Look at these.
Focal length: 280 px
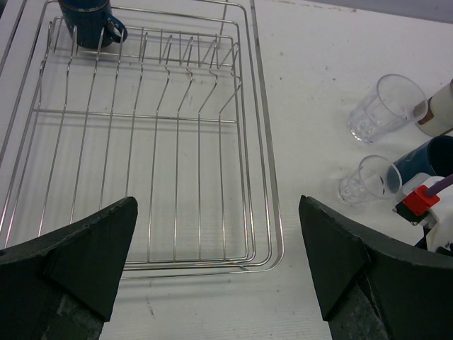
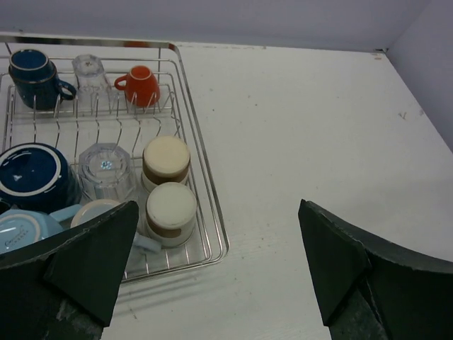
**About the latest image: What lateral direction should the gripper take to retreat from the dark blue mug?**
right

